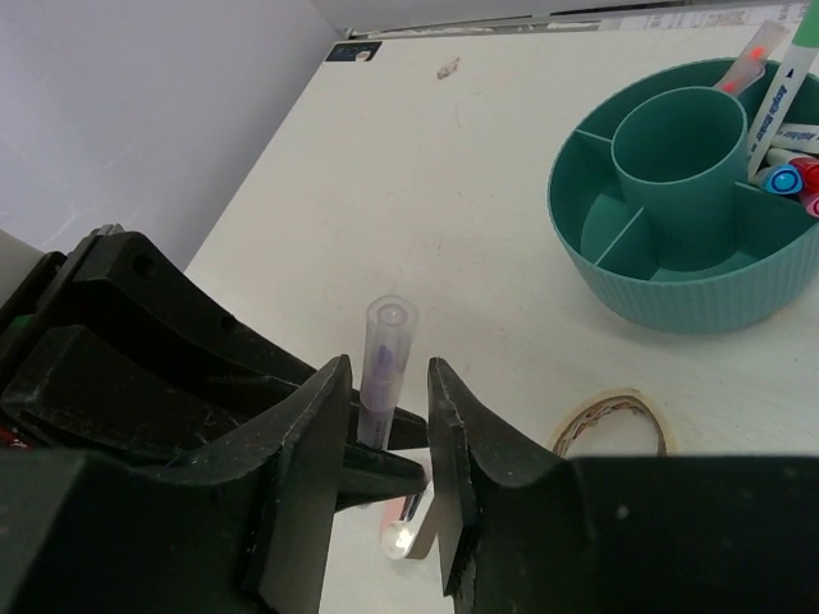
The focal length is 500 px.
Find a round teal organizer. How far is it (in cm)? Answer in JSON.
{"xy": [686, 250], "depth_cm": 29.6}
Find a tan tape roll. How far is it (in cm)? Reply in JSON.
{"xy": [621, 399], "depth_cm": 31.9}
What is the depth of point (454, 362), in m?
0.411
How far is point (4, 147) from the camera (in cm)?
57.6
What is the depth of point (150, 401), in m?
0.131
